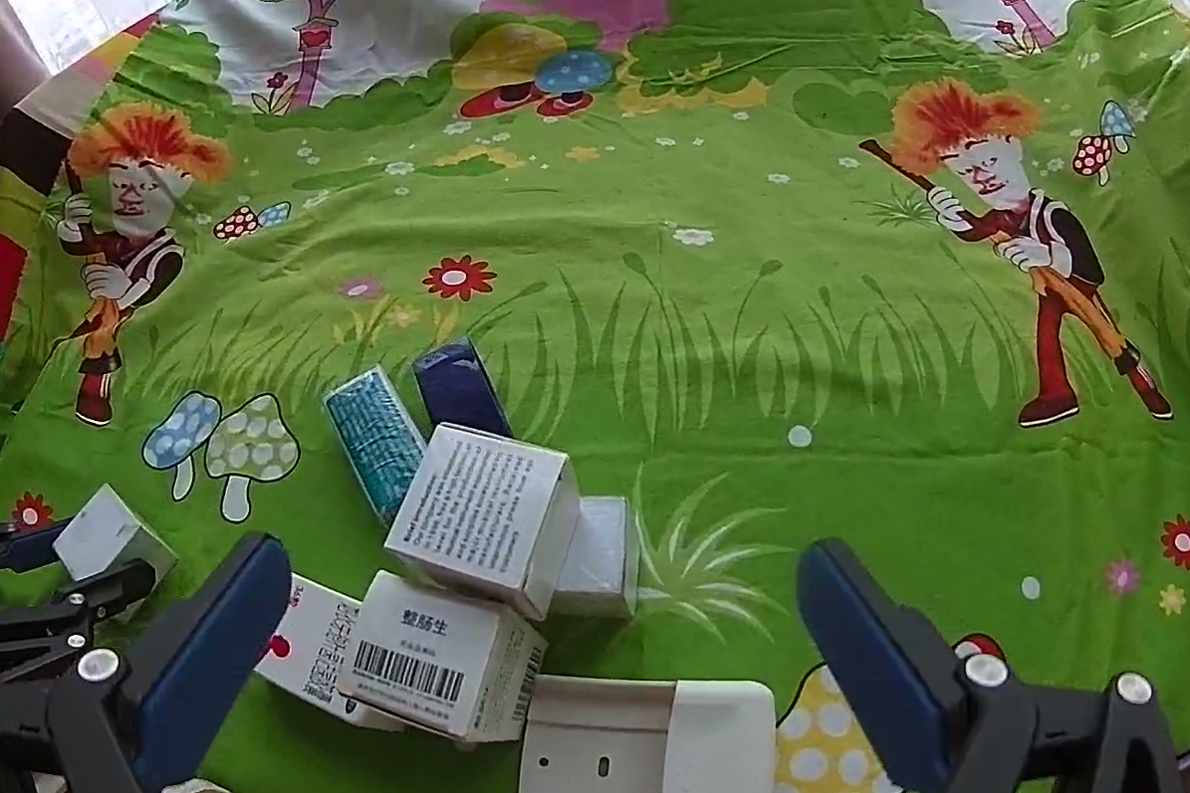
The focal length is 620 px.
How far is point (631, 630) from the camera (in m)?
0.204
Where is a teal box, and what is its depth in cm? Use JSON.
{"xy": [372, 442], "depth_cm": 23.8}
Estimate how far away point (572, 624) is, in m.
0.210
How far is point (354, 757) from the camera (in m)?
0.188
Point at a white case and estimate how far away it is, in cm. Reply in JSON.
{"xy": [641, 770], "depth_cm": 17.2}
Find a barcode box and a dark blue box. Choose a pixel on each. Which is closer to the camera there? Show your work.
Barcode box: at (437, 656), depth ≈ 14.5 cm
Dark blue box: at (462, 392), depth ≈ 24.9 cm
Compare the depths: 14.5 < 24.9
Answer: barcode box
